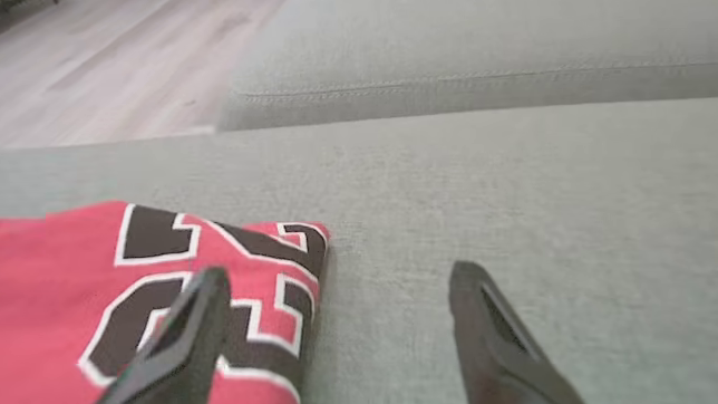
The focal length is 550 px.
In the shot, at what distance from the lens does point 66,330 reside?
0.166 meters

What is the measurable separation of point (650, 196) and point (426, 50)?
1.009ft

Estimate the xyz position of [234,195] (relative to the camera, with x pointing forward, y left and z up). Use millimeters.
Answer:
(279, 64, 3)

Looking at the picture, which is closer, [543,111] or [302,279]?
[302,279]

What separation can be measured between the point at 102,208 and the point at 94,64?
1.845m

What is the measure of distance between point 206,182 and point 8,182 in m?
0.156

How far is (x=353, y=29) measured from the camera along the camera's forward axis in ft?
1.825

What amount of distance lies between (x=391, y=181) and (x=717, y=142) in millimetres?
158

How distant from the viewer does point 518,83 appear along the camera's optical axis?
0.473m

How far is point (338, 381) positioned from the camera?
0.567 feet

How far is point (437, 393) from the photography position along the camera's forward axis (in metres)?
0.164

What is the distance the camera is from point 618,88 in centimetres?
45.8

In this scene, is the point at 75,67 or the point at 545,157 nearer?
the point at 545,157

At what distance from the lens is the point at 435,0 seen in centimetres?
58.0

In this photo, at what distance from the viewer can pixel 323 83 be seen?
1.674 ft

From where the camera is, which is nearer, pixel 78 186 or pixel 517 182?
pixel 517 182

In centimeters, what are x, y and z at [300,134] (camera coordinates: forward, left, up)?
(35.6, 3.8, 4.3)

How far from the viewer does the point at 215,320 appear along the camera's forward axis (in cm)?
9.3

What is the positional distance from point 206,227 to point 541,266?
0.403 ft

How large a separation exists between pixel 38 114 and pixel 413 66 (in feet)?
4.600

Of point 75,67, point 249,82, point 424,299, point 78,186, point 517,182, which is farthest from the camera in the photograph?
point 75,67

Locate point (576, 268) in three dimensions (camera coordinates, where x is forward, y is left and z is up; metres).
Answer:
(0.202, -0.079, -0.024)

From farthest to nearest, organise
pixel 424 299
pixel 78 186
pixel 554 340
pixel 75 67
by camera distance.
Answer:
pixel 75 67, pixel 78 186, pixel 424 299, pixel 554 340
